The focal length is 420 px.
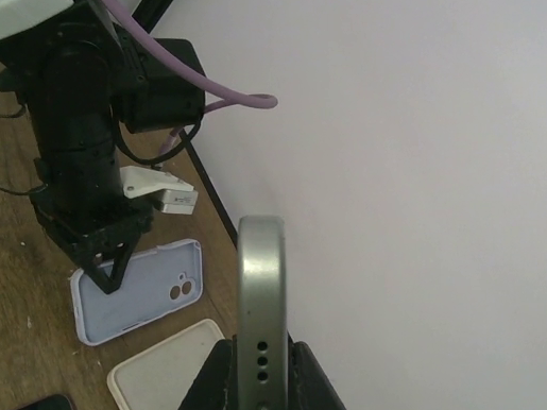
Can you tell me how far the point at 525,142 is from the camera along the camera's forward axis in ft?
1.401

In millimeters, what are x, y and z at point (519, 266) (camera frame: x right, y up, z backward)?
(261, -65, -440)

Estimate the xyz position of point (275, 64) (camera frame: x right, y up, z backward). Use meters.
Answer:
(0.003, 0.199, -0.593)

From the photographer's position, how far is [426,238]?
1.621ft

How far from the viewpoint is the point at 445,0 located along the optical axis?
458 millimetres

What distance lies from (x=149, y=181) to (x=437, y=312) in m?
0.364

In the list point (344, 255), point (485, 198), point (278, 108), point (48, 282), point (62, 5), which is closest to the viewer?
point (62, 5)

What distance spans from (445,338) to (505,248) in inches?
5.08

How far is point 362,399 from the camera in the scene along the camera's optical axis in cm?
56.3

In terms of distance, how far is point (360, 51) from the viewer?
1.702 feet

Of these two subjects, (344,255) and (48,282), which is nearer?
(48,282)

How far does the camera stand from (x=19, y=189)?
0.421 metres

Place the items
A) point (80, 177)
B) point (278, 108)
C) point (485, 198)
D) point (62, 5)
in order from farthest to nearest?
1. point (278, 108)
2. point (485, 198)
3. point (80, 177)
4. point (62, 5)

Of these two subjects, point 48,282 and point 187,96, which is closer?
point 187,96

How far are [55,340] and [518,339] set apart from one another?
1.550 ft

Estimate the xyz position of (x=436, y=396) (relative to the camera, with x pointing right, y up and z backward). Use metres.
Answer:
(0.200, -0.236, -0.504)

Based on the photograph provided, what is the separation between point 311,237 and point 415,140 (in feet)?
0.625

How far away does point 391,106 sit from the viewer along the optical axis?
0.503 m

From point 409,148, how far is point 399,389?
1.010 ft

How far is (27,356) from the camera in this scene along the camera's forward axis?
0.346 meters

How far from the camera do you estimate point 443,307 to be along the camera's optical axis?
49.0 cm

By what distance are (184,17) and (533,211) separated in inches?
22.93

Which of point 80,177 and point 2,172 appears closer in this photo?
point 80,177
